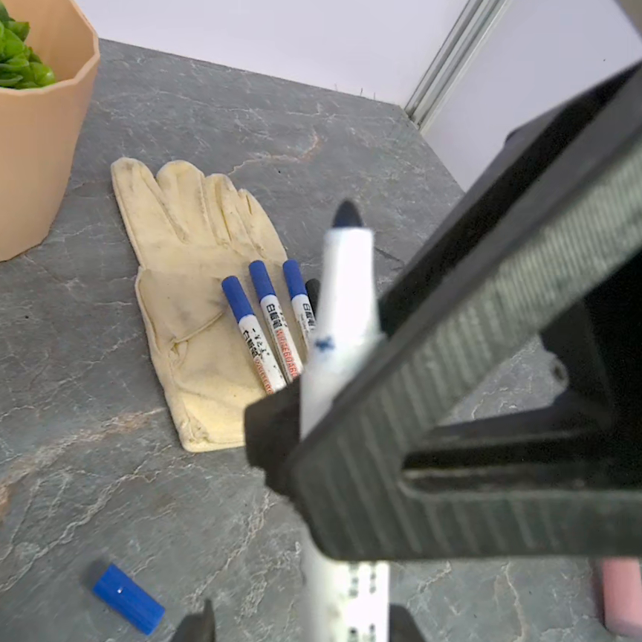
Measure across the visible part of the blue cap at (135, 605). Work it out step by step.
Real size ≈ 3.4 cm
Endpoints: (101, 577), (159, 625)
Apparent size = √((159 - 101)² + (625 - 577)²) = 75 px
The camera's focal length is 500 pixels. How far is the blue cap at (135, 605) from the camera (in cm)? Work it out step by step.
Depth = focal length × real size / apparent size = 500 × 3.4 / 75 = 22.7 cm
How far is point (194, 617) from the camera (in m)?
0.09
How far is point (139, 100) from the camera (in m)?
0.48
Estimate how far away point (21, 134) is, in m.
0.24
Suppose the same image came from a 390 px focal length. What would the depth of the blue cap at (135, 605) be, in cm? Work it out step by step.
Depth = focal length × real size / apparent size = 390 × 3.4 / 75 = 17.7 cm
